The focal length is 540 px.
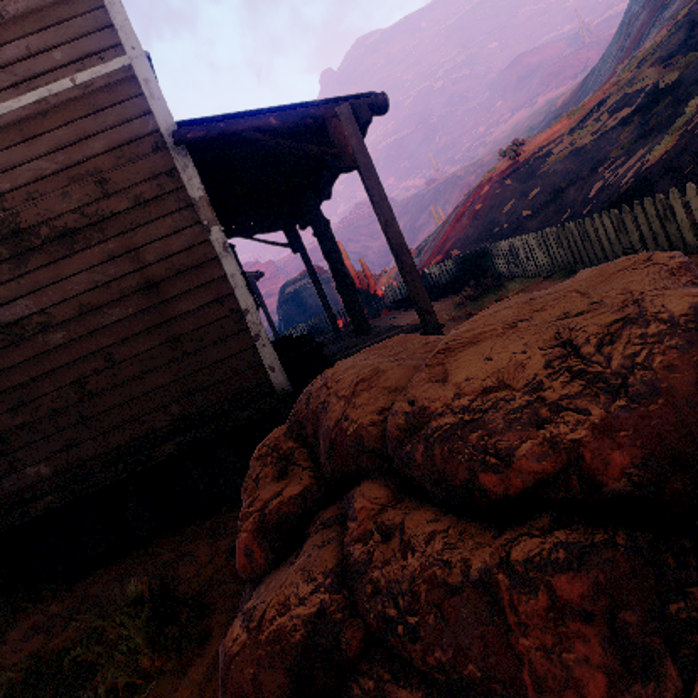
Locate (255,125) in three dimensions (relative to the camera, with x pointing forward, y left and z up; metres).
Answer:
(5.81, 1.04, 2.42)

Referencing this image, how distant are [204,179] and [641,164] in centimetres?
1195

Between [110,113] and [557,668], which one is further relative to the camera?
[110,113]

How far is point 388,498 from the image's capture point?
2.30 meters

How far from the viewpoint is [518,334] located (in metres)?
2.32

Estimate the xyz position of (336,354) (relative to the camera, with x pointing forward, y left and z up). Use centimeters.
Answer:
(770, 22, -9)

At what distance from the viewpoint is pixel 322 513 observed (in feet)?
9.04

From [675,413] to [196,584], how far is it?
330cm

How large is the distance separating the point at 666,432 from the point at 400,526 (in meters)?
0.95

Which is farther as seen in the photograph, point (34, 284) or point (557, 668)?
point (34, 284)

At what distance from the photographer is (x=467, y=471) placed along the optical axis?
6.39 ft

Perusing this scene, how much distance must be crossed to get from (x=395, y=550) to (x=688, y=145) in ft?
44.3

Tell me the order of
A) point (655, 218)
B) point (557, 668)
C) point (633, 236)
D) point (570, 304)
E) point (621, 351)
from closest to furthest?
point (557, 668)
point (621, 351)
point (570, 304)
point (655, 218)
point (633, 236)

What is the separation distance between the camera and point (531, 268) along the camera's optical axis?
44.5ft

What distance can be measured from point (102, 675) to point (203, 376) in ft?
10.2

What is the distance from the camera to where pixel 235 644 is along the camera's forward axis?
2251 mm

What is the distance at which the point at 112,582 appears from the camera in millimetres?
5076

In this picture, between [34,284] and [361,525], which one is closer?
[361,525]

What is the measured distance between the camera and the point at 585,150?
1953 centimetres

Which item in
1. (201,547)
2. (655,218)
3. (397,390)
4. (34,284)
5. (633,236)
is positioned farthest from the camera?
(633,236)

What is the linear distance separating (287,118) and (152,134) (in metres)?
1.49

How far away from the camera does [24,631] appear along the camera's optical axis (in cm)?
477

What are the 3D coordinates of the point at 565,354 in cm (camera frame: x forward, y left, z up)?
(205, -77, -2)
